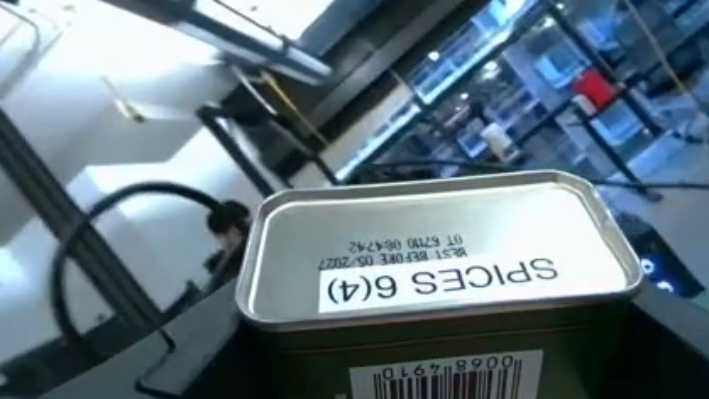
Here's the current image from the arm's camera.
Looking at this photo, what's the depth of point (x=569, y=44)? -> about 3.91 meters
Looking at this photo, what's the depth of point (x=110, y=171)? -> about 3.52 meters
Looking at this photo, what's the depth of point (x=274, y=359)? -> about 0.08 meters
